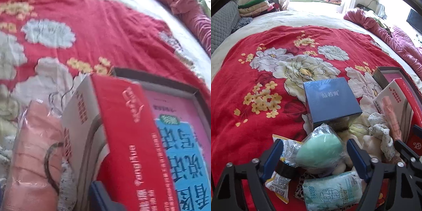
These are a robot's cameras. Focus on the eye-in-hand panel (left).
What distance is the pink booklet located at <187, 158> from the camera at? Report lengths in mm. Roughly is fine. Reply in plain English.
Roughly 298 mm.
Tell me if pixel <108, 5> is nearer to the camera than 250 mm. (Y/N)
N
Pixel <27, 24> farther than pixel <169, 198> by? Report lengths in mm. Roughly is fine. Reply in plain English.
Depth difference is 213 mm.
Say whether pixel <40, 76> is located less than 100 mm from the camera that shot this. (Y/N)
N
